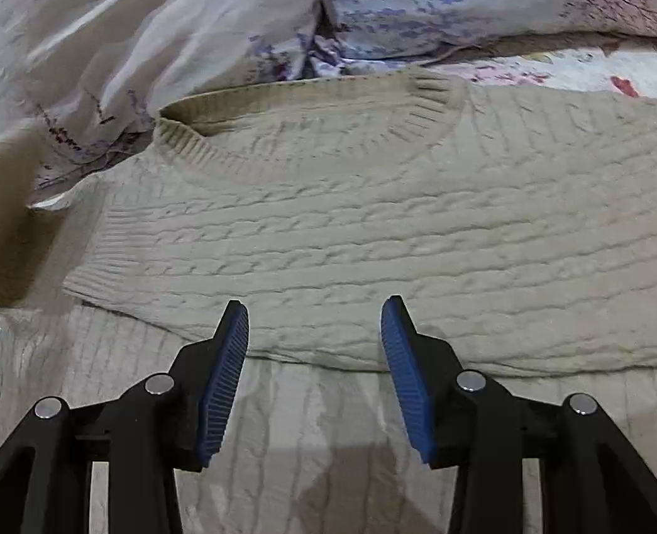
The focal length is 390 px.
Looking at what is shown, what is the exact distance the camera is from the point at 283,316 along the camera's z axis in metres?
0.185

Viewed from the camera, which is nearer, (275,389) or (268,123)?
(275,389)

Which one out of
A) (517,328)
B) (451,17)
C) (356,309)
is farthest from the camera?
(451,17)

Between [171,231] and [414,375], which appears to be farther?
[171,231]

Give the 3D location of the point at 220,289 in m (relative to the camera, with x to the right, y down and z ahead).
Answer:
(-0.059, 0.013, 0.205)

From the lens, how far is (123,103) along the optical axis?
0.265m

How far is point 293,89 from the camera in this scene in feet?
0.819

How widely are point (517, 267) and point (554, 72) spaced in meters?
0.144

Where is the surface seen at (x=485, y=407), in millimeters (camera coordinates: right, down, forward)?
(33, 31, 74)

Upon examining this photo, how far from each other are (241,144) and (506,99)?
177mm

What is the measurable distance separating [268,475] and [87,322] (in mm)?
169

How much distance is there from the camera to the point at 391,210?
0.629 ft

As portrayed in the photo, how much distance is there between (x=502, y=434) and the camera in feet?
0.218

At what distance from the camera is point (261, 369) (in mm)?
177

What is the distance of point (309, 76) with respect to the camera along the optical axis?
0.254m

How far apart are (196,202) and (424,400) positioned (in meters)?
0.208

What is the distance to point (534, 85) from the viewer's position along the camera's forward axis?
7.69 inches

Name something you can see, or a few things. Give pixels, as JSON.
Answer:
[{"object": "beige cable-knit sweater", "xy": [442, 205]}]
